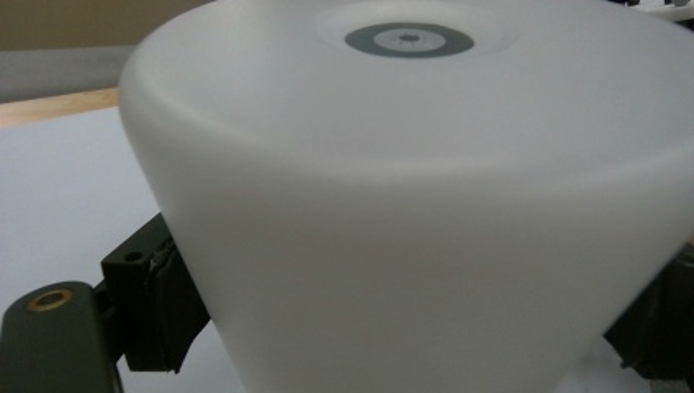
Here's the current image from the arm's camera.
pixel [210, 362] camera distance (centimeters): 18.1
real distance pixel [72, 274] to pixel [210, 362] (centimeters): 10.1
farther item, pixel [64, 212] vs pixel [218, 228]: pixel [64, 212]
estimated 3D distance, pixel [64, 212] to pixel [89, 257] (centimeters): 5.0
